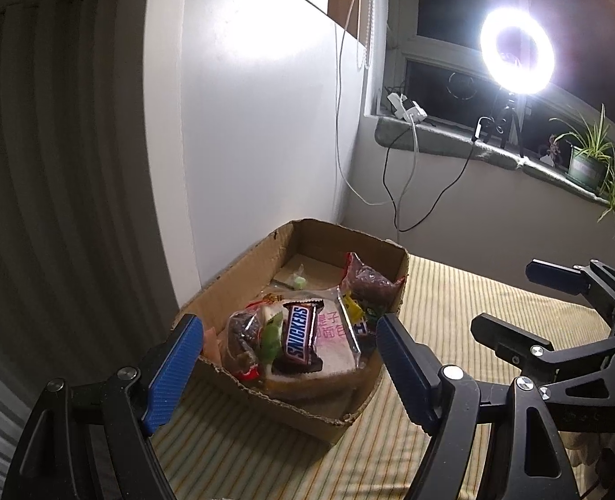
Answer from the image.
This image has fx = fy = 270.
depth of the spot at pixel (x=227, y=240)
11.3 in
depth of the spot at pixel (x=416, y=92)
47.1 in
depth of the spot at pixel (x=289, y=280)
13.9 in
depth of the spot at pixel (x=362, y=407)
6.3 in
